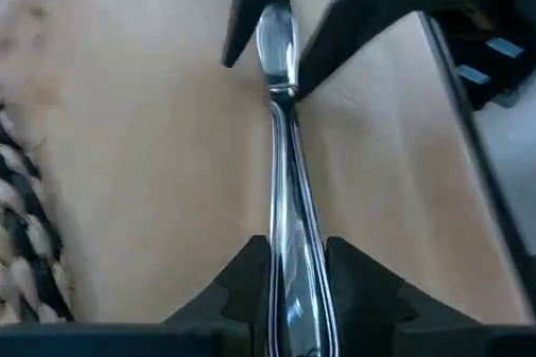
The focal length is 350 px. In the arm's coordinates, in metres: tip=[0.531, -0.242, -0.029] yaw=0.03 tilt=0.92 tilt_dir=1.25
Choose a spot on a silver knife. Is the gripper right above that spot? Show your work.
Silver knife: pixel (283, 191)
Where the gripper would land: (295, 253)
Gap right in the picture ≈ -0.006 m
Gap up in the picture ≈ 0.017 m
Picture right, in the arm's axes = (cos(yaw), sin(yaw)) = (cos(0.03), sin(0.03)) = (1.000, 0.030)
Picture up, in the arm's axes = (-sin(yaw), cos(yaw)) = (-0.030, 1.000)
Move = gap right × picture right + gap up × picture up = -0.006 × (1.000, 0.030) + 0.017 × (-0.030, 1.000) = (-0.007, 0.017) m
New position = tip + move = (0.531, -0.242) + (-0.007, 0.017) = (0.524, -0.225) m
Distance to move = √((-0.007)² + 0.017²) = 0.018 m
Lined up (within 0.02 m)? 0.018 < 0.02, so yes
